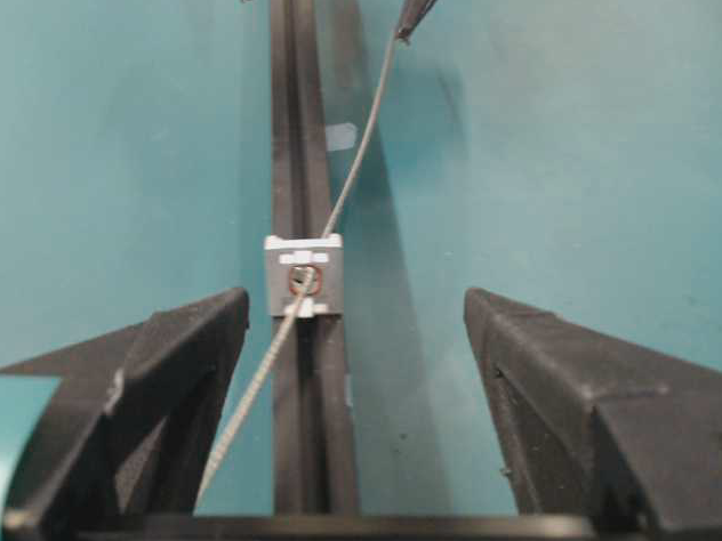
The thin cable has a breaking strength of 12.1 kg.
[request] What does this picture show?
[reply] A thin grey cable runs across a small silver-and-white block on a dark rail, with dark gripper fingers on either side.
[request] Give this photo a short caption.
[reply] Cable over a small clip
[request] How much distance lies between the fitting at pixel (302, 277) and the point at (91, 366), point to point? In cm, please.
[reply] 10.2 cm
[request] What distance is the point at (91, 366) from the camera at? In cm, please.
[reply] 9.1 cm
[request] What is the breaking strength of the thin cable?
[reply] The thin cable's breaking strength is 12.1 kg.
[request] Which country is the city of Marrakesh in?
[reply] Marrakesh is in Morocco.
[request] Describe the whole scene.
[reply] A dark rail runs up and down the view over a worn teal surface, with a small silver-and-white block on it. A thin light-coloured cable passes over the block at a slant. Two dark gripper fingers reach in from the lower left and lower right.
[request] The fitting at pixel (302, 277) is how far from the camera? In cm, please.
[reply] 19.1 cm
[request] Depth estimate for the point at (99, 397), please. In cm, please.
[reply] 8.2 cm
